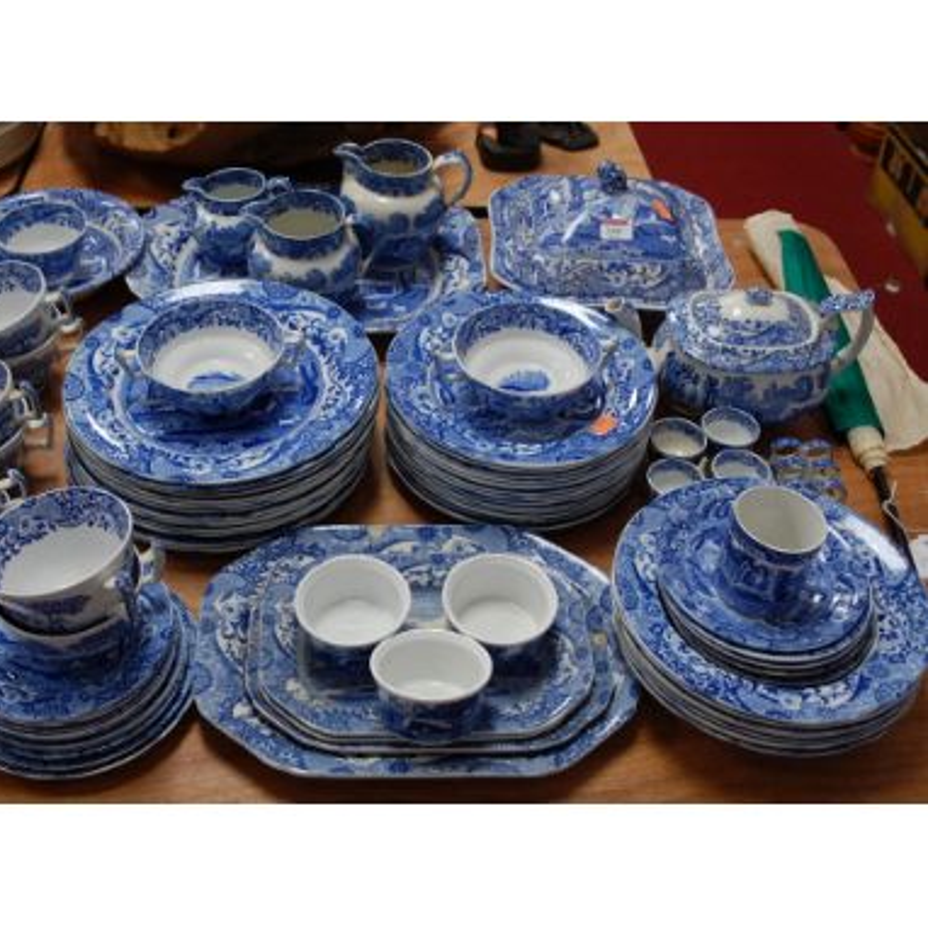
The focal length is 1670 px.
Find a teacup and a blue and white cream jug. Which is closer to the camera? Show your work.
Teacup: at (61, 559), depth ≈ 136.5 cm
Blue and white cream jug: at (399, 193), depth ≈ 165.8 cm
Depths: 136.5 < 165.8
Closer to the camera: teacup
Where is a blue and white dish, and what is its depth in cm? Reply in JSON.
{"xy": [375, 764], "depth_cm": 127.8}
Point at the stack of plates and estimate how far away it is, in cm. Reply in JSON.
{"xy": [351, 715], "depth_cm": 130.4}
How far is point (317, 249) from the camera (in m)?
1.61
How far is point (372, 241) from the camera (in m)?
1.67
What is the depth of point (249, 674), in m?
1.33
